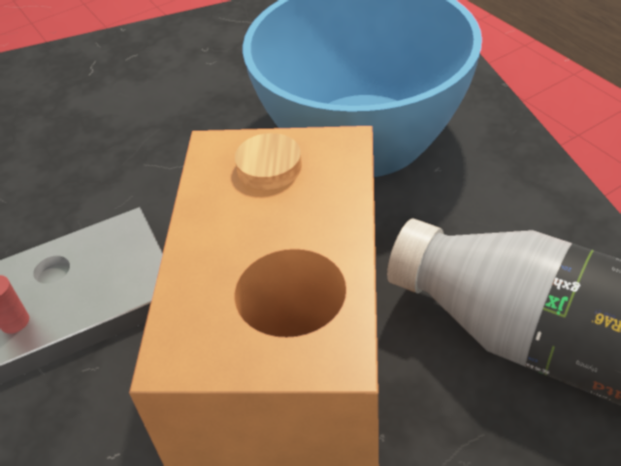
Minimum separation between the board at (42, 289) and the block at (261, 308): 0.8cm
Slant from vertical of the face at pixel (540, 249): 81 deg
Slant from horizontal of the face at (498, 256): 26 deg
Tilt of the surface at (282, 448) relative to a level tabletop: 90 deg
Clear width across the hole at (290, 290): 4.0cm
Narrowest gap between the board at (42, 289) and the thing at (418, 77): 8.2cm
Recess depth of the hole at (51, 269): 0.6cm
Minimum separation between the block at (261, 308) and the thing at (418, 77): 1.4cm
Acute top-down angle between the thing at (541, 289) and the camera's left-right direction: 30 deg
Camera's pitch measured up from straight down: 43 deg
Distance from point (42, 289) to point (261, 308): 11.8cm
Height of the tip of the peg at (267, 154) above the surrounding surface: 0.7cm
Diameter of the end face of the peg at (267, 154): 2.8cm
